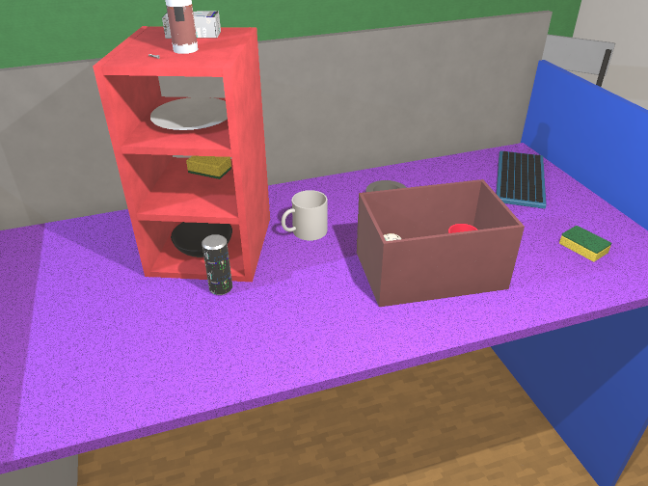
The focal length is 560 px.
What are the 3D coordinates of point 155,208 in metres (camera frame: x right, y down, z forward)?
(-0.367, -0.075, 1.210)

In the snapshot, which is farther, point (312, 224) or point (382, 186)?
point (382, 186)

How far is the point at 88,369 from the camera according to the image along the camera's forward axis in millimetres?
1069

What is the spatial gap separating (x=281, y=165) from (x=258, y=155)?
1.149 feet

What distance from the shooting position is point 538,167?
1682 mm

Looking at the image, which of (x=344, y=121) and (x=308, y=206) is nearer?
(x=308, y=206)

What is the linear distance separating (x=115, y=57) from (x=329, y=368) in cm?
71.8

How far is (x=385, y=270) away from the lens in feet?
3.784

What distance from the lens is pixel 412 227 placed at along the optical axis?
53.09 inches

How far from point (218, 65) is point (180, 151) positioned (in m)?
0.192

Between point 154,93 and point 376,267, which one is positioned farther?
point 154,93

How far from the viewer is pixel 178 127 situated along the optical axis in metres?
1.140

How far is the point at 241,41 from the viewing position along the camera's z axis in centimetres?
111.7

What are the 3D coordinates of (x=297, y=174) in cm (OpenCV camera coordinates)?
(-8.0, -20.7, 167.5)

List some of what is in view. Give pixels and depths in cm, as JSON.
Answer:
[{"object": "bowl", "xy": [195, 235], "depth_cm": 138.6}, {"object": "can", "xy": [217, 264], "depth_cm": 118.9}, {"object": "sponge", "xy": [585, 243], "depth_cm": 134.6}, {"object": "plate", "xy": [190, 113], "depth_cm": 122.0}]

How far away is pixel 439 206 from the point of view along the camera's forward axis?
1.329 m

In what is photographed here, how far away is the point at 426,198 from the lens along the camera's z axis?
130.7 cm

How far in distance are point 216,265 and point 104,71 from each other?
438 mm
